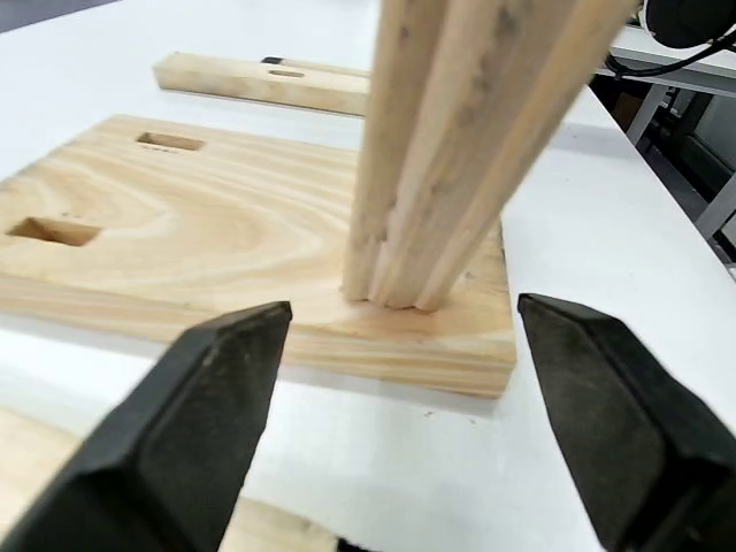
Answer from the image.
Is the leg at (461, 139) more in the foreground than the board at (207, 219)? yes
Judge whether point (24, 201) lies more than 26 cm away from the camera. no
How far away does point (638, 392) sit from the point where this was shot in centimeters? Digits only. 5.5
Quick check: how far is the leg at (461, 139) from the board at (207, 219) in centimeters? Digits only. 13.3
